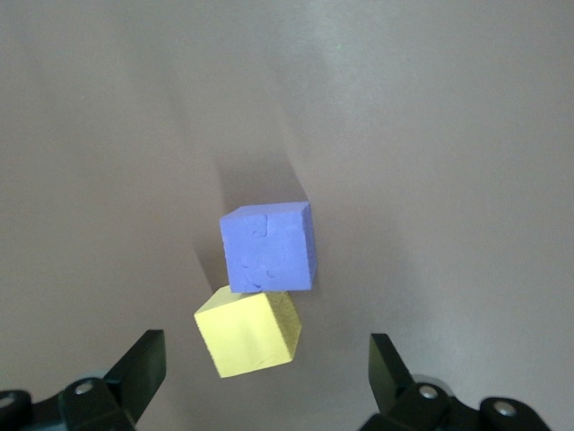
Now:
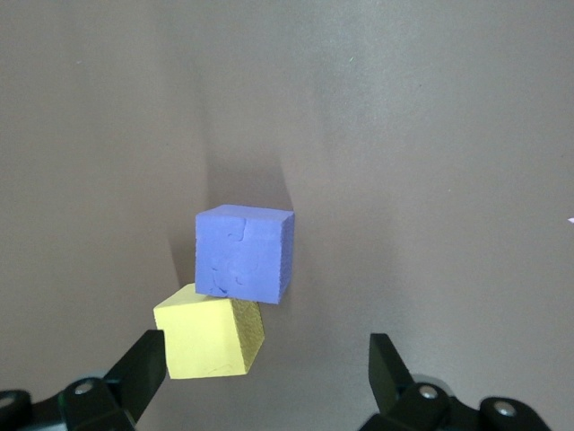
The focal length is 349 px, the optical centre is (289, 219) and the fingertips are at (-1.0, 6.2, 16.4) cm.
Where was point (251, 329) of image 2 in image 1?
[288, 319]
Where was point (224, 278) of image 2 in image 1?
[256, 274]
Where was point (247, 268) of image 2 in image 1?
[276, 261]
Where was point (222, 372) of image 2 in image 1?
[269, 362]
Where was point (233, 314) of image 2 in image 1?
[270, 307]
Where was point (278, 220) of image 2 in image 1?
[297, 210]
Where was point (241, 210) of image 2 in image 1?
[260, 208]
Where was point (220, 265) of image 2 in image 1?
[250, 262]
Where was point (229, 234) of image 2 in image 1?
[253, 232]
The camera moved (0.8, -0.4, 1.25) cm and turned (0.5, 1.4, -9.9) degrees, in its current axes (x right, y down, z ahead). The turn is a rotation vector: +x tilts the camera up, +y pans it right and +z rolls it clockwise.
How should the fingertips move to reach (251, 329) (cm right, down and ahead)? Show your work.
In image 1: (288, 319)
Lens distortion: small
With the camera's turn undone = (288, 319) rotated by (-0.5, -1.4, 9.9) degrees = (262, 320)
Shift in x = 262 − 251 = 11 px
Pixels from centre = 262 − 289 = -27 px
Depth = (focal length × move right − pixels from centre × move ahead) / shift = (349 × 0.8 − (-27) × 1.25) / 11 = (279.2 − (-33.75)) / 11 = 312.95 / 11 = 28.4 cm
Right of the camera = (x − centre x) × depth / focal length = (251 − 289) × 28.4 / 349 = -3.1 cm
Down from the camera = (y − centre y) × depth / focal length = (329 − 219) × 28.4 / 349 = 9.0 cm
Offset = (right, down, depth) − fingertips = (-3.1, 9.0, 28.4) − (-1.0, 6.2, 16.4) = (-2.1, 2.8, 12.0) cm
Would closing now pinch that exact spot? no
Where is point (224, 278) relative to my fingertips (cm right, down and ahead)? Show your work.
In image 1: (256, 274)
Lens distortion: small
With the camera's turn undone = (256, 274) rotated by (-0.5, -1.4, 9.9) degrees = (238, 270)
Shift in x = 238 − 224 = 14 px
Pixels from centre = 238 − 289 = -51 px
Depth = (focal length × move right − pixels from centre × move ahead) / shift = (349 × 0.8 − (-51) × 1.25) / 14 = (279.2 − (-63.75)) / 14 = 342.95 / 14 = 24.5 cm
Right of the camera = (x − centre x) × depth / focal length = (224 − 289) × 24.5 / 349 = -4.6 cm
Down from the camera = (y − centre y) × depth / focal length = (278 − 219) × 24.5 / 349 = 4.1 cm
Offset = (right, down, depth) − fingertips = (-4.6, 4.1, 24.5) − (-1.0, 6.2, 16.4) = (-3.6, -2.1, 8.1) cm
Would closing now pinch that exact spot? no
